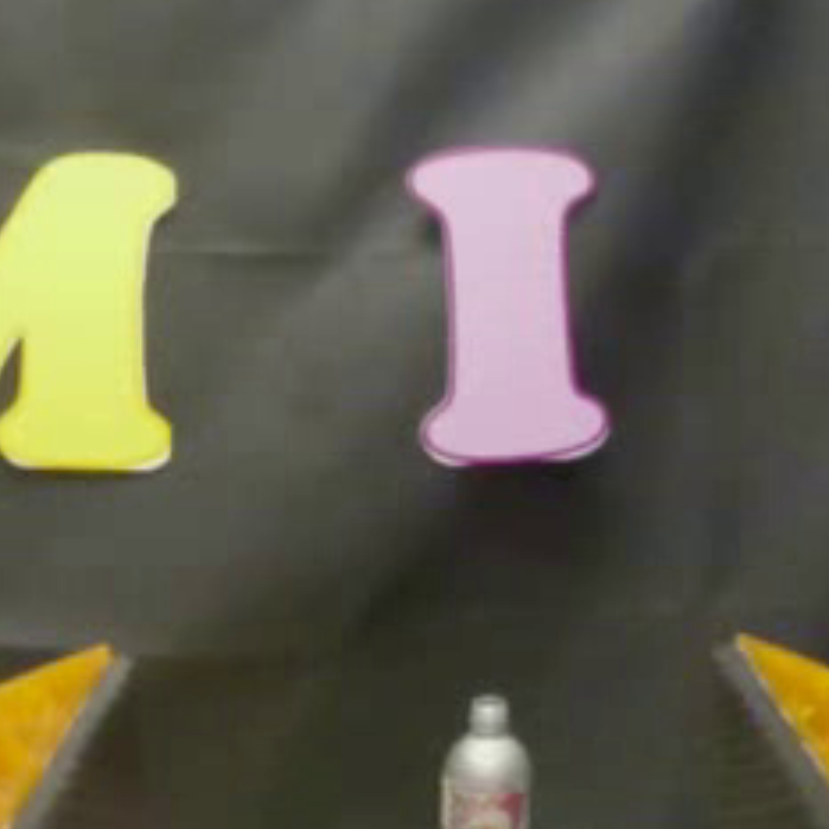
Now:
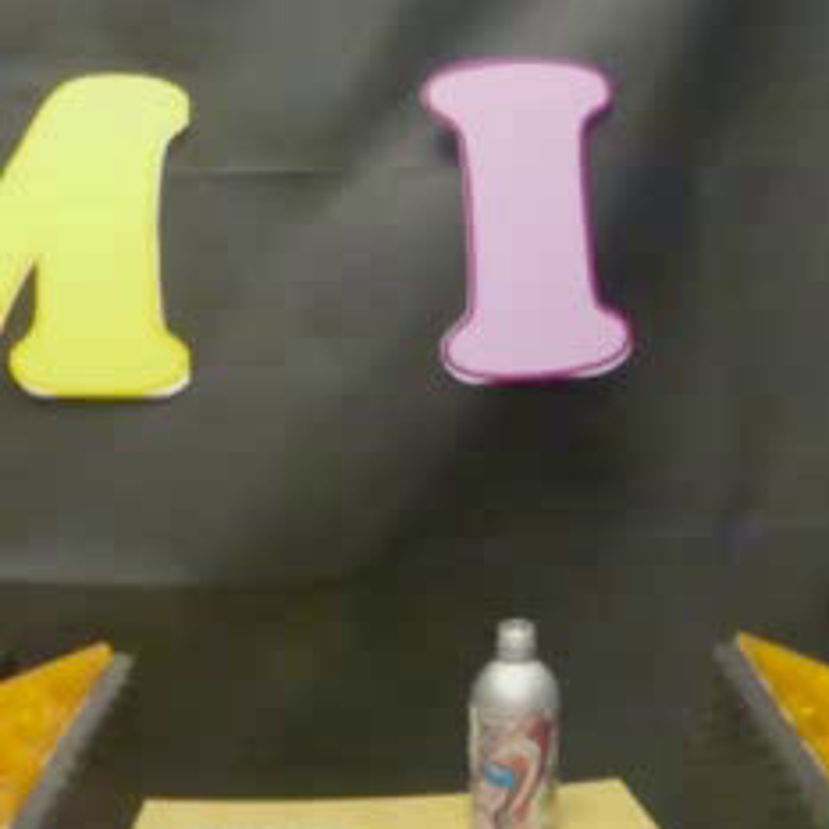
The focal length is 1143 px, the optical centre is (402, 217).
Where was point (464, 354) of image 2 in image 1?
[443, 436]
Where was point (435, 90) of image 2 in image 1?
[420, 175]
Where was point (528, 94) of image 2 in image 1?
[511, 181]
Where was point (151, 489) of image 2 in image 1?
[131, 560]
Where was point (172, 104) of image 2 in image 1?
[159, 183]
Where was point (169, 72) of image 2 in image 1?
[156, 150]
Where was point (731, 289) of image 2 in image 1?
[709, 374]
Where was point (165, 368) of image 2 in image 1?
[147, 443]
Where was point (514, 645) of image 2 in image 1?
[486, 720]
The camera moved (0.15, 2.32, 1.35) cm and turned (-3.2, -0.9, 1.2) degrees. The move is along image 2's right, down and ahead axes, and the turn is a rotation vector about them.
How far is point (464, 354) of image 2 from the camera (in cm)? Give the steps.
Match in image 1: (443, 436)
Lens distortion: too large to triangulate
Estimated depth ≈ 92.8 cm
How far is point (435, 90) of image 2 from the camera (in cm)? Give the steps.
Match in image 1: (420, 175)
Lens distortion: too large to triangulate
Estimated depth ≈ 95.7 cm
